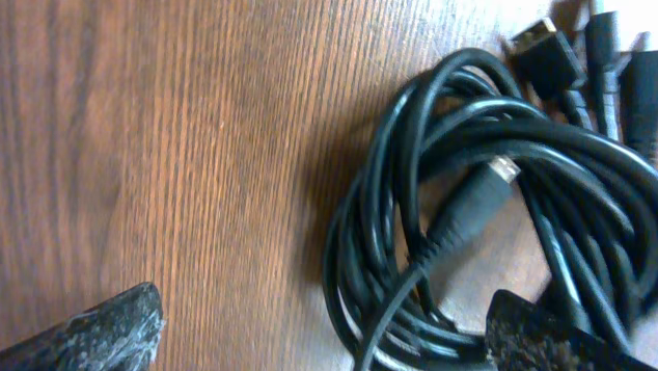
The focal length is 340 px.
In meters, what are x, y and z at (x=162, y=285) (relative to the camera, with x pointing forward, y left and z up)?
(0.124, 0.061, -0.037)

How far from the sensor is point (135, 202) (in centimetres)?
11.5

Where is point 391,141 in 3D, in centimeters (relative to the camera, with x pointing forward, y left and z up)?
(10.0, -1.9, 1.3)

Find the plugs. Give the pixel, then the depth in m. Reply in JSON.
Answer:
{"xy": [564, 50], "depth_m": 0.114}

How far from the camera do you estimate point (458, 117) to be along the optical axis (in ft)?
0.332

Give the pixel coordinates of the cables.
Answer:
[455,237]

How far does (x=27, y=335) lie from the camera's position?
0.394ft

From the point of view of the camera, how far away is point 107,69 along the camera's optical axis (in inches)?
4.13

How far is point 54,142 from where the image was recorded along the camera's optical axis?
10.7 cm

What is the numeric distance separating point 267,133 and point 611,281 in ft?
0.401

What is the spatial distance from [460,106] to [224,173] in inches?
3.18

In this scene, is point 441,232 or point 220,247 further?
point 220,247

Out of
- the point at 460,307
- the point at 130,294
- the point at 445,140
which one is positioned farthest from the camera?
the point at 460,307

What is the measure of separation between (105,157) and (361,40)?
9.4 centimetres

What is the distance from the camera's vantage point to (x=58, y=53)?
4.01 inches

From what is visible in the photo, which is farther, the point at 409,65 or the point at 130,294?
the point at 409,65

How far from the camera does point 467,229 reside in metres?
0.103

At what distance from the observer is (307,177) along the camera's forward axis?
0.124 m
